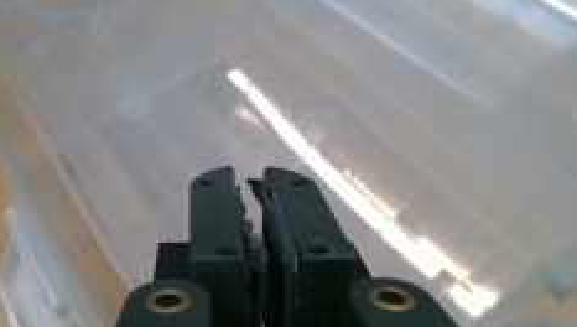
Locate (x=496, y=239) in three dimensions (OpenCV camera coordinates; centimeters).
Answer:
(10.3, 3.8, 28.9)

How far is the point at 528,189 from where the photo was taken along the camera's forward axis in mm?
302

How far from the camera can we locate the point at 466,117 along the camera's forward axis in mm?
320

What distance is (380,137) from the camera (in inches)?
12.53

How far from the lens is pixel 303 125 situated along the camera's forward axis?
324mm

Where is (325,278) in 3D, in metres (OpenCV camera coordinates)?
(0.005, 0.017, 0.080)

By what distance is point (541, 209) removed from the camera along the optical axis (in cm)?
29.8

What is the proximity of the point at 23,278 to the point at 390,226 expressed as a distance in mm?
188

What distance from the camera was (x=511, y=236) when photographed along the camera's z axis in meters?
0.290

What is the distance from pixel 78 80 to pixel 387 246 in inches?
8.41

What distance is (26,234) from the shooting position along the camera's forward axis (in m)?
0.221

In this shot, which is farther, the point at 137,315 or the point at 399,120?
the point at 399,120

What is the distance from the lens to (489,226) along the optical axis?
0.291 metres

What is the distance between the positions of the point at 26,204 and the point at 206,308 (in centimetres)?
20.5

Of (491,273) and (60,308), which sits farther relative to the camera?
(491,273)

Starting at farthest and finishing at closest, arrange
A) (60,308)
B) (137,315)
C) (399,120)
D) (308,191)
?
(399,120) > (60,308) > (308,191) > (137,315)

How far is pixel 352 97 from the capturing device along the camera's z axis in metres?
0.332

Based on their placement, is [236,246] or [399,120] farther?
[399,120]

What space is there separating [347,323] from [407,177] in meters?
0.238

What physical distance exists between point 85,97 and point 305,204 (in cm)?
26.9

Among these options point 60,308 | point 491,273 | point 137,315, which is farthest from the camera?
point 491,273

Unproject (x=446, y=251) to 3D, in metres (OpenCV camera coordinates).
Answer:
(0.077, 0.044, 0.283)

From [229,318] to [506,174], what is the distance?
25.6 cm
